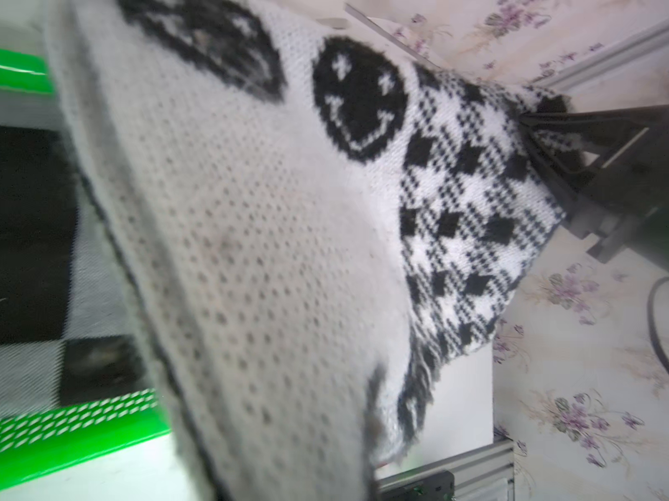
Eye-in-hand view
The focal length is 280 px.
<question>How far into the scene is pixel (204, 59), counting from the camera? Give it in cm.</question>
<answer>7.5 cm</answer>
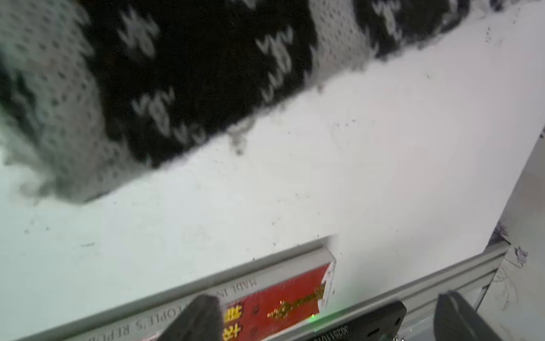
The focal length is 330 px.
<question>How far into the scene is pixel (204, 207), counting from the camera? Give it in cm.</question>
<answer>17.8 cm</answer>
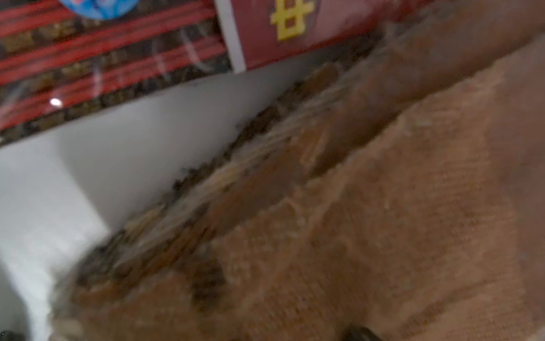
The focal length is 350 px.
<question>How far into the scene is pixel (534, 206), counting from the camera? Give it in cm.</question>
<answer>13.0 cm</answer>
